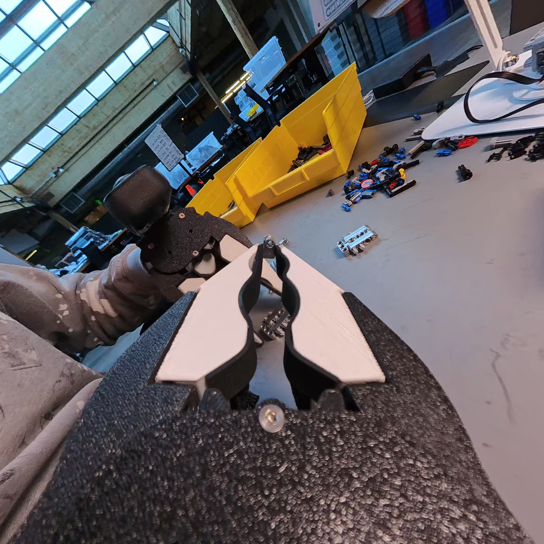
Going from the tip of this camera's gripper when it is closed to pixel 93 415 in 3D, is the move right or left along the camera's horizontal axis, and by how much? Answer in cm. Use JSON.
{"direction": "left", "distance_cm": 4.4}

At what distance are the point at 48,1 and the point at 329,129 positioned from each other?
270.25 inches

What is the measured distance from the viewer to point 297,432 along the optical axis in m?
0.050

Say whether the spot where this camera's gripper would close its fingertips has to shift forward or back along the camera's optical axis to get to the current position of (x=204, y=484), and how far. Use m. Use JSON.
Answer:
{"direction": "back", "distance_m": 0.110}

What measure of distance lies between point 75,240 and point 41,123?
2.157 m

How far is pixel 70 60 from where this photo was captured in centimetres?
378.0

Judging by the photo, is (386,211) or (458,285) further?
(386,211)

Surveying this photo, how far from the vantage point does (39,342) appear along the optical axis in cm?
27.8

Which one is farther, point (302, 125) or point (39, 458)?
point (302, 125)

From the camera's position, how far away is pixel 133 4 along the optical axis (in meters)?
3.766

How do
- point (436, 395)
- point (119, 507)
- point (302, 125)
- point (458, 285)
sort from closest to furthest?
1. point (119, 507)
2. point (436, 395)
3. point (458, 285)
4. point (302, 125)

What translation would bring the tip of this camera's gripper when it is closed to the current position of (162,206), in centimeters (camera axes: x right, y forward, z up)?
(-8.4, 2.2, 3.5)

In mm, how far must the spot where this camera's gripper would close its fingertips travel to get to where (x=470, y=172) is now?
211

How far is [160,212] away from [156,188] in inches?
1.25

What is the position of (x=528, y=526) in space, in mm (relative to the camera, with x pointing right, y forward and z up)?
(97, 87, -97)

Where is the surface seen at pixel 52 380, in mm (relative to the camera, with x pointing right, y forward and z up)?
(-237, 247, -117)

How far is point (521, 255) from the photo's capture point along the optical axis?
0.148 metres

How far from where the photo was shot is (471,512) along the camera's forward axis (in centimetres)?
4.0

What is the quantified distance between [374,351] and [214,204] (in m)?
0.717

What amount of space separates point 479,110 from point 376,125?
0.214 meters

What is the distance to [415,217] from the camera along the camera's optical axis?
0.228 metres

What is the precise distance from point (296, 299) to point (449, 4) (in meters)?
5.443

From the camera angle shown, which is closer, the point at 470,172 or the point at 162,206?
the point at 162,206

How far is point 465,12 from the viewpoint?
3011mm

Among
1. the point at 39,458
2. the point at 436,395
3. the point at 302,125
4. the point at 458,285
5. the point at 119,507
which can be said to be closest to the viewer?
the point at 119,507

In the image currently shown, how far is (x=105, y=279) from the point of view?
37.4cm

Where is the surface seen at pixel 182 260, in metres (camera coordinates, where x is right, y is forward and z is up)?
(-0.091, 0.230, 0.012)
